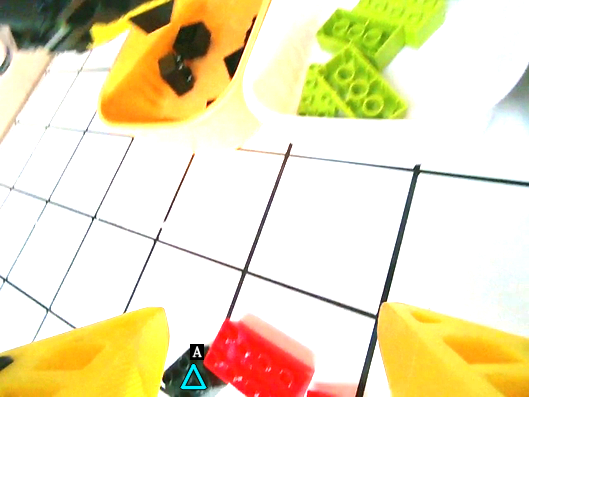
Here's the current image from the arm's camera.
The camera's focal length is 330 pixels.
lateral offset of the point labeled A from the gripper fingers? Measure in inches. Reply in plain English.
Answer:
The lateral shift required before the jaws line up with the point labeled A is 1.9 inches to the left.
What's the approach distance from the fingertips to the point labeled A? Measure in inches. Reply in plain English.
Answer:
Ignoring sideways offset, the point labeled A is ahead of the fingertips along the gripper's pointing direction by 2.7 inches.
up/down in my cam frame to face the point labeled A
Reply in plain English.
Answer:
In the camera picture, the jaws need to travel toward the point labeled A by going down.
